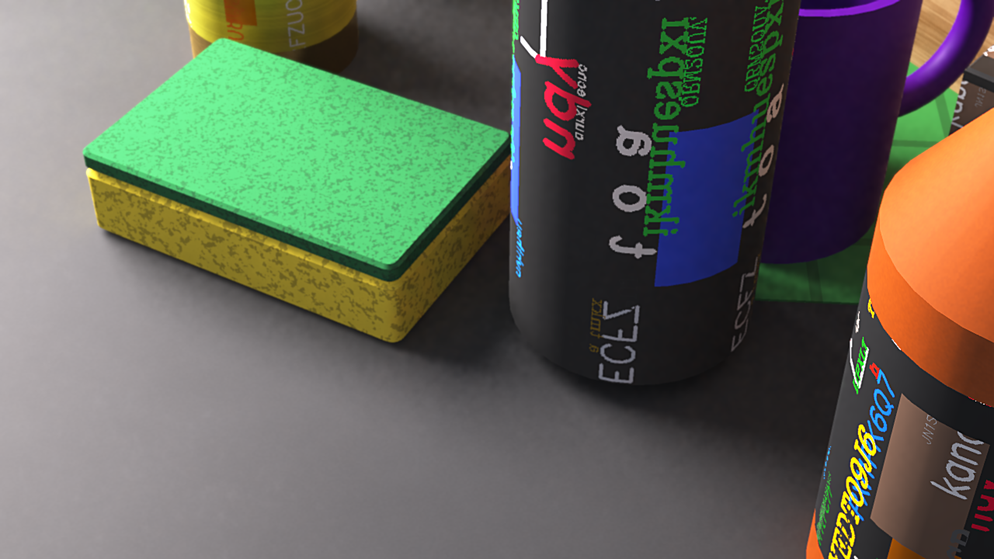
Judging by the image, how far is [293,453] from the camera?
1.266 feet

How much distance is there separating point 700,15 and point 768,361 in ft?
0.388

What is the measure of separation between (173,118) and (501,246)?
9.7 cm

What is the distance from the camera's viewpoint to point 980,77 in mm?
375

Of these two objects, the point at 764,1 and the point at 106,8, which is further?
the point at 106,8

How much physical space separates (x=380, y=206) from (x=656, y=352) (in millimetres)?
82

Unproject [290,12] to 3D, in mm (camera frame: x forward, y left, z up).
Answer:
(479, 62, 80)

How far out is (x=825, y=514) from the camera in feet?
1.117

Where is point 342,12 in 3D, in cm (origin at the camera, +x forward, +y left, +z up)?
(49.4, 4.8, 8.3)

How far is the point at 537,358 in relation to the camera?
41.1cm

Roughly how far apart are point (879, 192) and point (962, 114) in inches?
2.42

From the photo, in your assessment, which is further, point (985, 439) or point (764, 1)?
point (764, 1)

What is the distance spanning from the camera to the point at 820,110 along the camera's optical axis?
1.324 feet

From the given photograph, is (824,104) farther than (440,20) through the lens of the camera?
No

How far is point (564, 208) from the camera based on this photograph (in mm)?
366

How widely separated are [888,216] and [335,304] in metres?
0.166

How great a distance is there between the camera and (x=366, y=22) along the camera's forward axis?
0.528 metres

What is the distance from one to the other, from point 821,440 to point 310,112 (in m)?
0.165

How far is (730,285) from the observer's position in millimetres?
383

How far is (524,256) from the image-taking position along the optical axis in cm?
38.9

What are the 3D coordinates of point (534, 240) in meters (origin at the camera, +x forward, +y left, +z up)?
(0.381, -0.009, 0.009)

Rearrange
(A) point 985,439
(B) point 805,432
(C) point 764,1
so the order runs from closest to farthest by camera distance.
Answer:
(A) point 985,439 → (C) point 764,1 → (B) point 805,432

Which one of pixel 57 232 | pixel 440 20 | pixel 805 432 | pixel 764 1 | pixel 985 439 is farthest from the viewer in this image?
pixel 440 20
